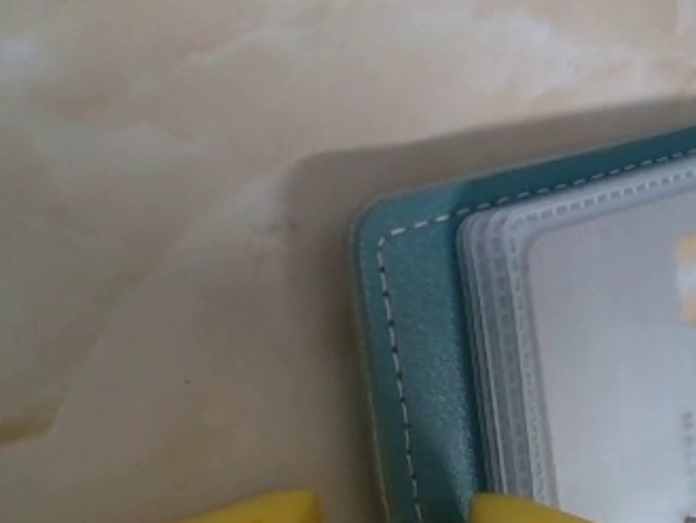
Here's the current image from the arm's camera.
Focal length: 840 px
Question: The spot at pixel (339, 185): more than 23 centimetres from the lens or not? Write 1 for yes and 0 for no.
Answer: 0

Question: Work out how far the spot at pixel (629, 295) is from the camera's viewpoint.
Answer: 9.6 centimetres

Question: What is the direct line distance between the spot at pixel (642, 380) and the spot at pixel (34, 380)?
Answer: 6.7 centimetres

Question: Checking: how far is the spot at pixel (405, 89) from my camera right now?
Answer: 9.5 centimetres

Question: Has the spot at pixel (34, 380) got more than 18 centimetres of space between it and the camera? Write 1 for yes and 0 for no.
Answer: 0

